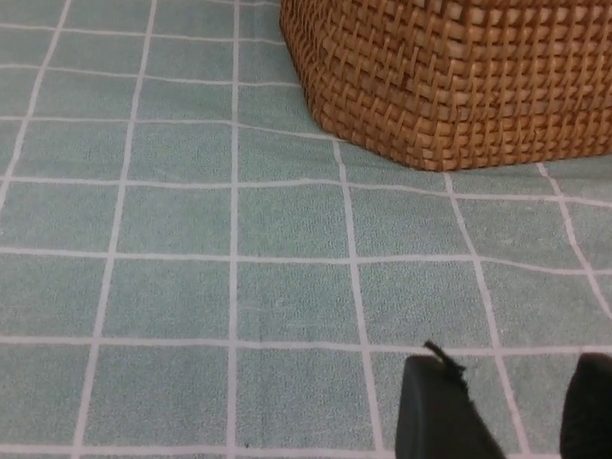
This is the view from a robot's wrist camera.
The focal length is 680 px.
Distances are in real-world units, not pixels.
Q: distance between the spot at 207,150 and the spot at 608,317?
About 18 centimeters.
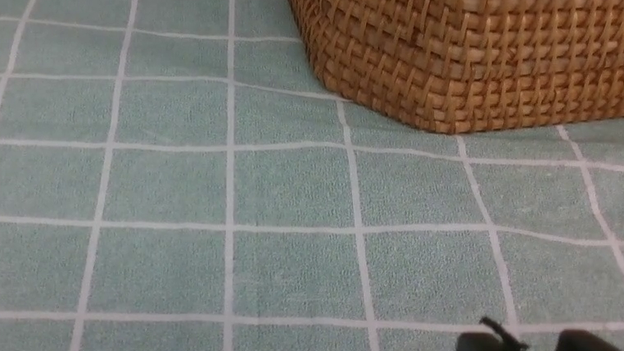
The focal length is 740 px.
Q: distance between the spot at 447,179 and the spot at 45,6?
About 21 centimeters.
